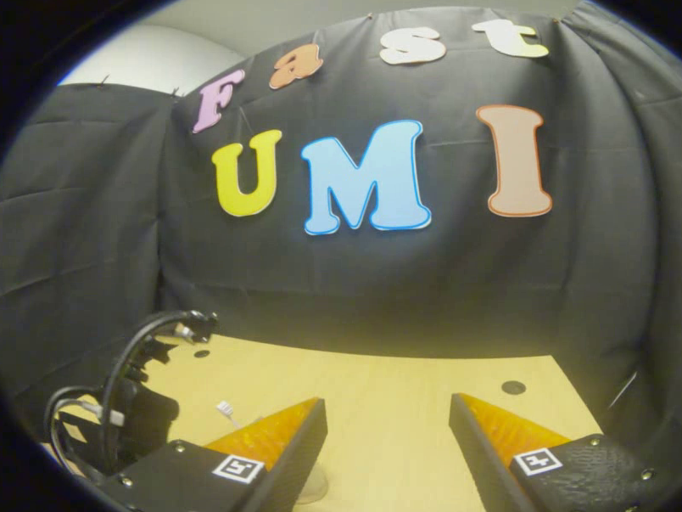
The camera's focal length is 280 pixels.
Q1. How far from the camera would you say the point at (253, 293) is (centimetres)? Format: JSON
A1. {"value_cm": 87.7}

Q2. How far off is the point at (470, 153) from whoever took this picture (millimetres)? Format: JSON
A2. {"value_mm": 520}

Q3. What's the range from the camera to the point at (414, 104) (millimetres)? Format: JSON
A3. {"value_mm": 576}

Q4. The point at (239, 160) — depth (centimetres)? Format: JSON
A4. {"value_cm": 87.2}

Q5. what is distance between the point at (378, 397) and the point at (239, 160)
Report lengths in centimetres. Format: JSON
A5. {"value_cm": 92.6}

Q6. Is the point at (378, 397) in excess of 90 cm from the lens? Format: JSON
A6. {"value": false}

